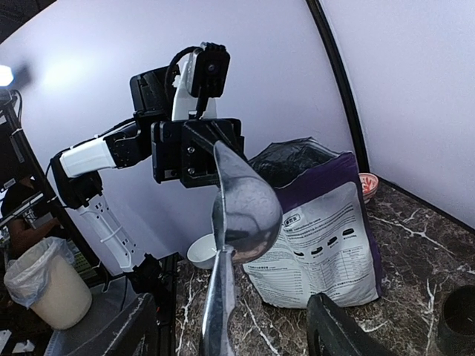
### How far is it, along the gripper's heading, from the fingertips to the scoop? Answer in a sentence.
Depth-wise, along the approach, the scoop lies in front of the fingers by 0.045 m.

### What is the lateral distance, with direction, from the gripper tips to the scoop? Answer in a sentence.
Lining my fingers up with the scoop takes a sideways move of 0.008 m to the right.

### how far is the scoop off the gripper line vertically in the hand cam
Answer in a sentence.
The vertical component of the scoop's offset from the gripper axis, in the wrist image, is 0.015 m up.

